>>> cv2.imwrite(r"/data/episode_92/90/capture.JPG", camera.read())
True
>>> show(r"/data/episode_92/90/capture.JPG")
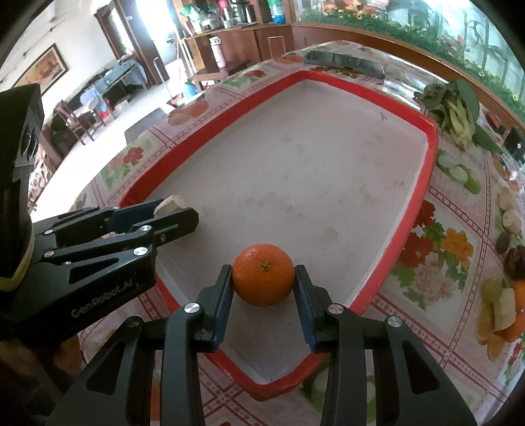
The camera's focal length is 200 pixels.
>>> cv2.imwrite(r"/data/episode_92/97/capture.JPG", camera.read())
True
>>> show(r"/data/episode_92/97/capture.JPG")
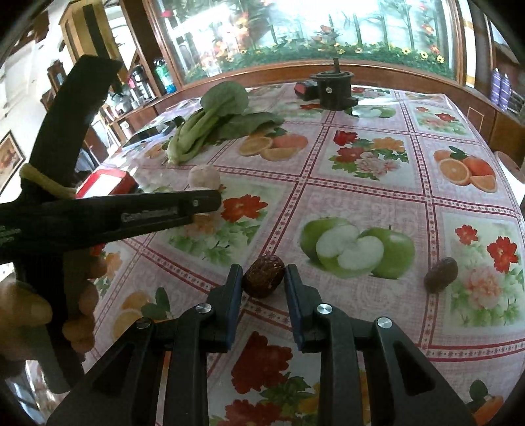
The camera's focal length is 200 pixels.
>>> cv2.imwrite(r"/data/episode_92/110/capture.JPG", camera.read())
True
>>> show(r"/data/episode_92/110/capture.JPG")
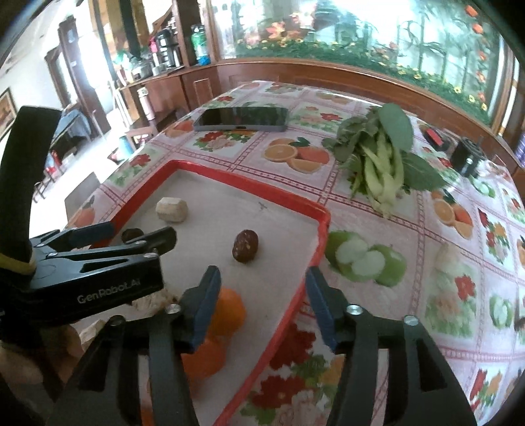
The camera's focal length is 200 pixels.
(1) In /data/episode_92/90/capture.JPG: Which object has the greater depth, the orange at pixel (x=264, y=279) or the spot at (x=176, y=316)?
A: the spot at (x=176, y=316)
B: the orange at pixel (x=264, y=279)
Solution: B
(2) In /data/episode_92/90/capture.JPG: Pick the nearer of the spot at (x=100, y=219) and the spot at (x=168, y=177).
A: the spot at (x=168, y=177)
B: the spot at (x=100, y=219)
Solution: B
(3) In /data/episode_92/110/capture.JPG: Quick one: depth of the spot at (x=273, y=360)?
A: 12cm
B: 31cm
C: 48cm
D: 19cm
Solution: A
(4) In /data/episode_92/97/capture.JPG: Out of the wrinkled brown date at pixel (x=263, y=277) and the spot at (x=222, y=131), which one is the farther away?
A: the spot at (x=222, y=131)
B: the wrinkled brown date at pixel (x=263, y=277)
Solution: A
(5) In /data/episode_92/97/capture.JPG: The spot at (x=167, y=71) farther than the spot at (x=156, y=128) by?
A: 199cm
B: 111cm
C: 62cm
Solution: C
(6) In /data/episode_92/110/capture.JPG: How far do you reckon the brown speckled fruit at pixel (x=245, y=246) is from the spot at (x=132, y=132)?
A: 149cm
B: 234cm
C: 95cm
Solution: A
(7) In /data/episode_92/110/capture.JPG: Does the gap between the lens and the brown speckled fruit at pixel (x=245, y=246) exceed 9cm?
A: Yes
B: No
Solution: A
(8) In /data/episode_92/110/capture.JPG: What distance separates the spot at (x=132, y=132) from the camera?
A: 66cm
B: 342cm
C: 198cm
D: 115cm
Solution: D
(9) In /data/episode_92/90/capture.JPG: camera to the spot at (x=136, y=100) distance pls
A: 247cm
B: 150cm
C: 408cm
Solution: A
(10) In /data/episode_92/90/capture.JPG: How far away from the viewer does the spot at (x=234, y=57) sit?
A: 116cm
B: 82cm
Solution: A
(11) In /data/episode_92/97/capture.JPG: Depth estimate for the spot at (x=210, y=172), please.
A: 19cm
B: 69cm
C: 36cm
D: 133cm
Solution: A
